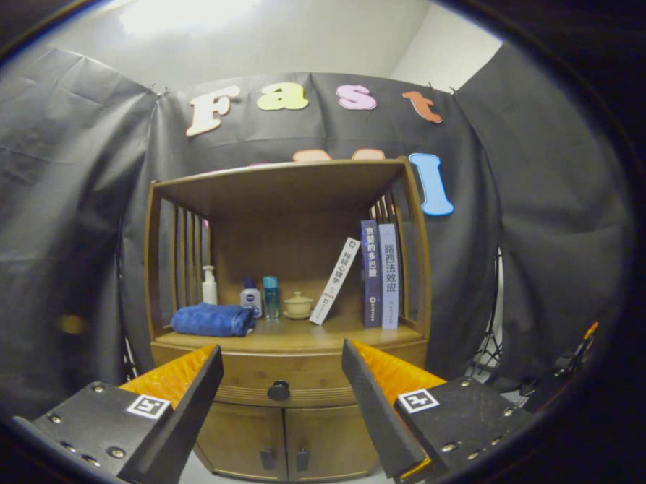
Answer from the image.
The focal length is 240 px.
The z-distance from the camera to the spot at (244, 200) is 591 millimeters.
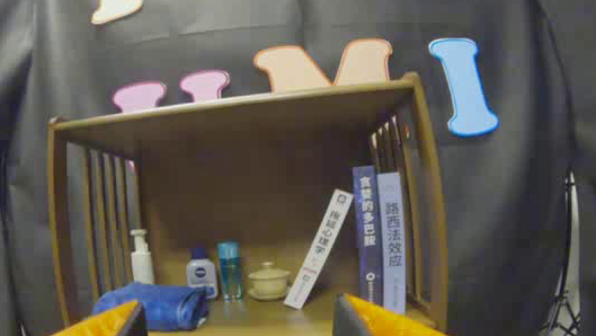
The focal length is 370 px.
The z-distance from the camera to the small lidded pot located at (268, 281) is 678 millimeters.
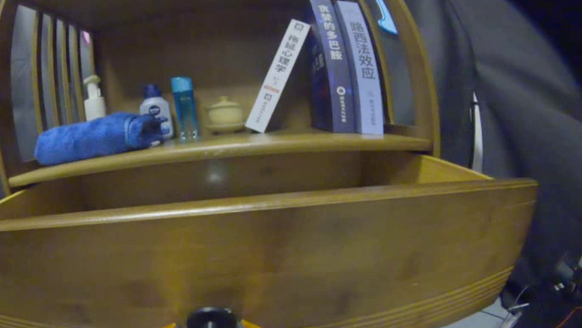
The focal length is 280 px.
The z-distance from the camera to the countertop located at (221, 148) is 271 millimeters.
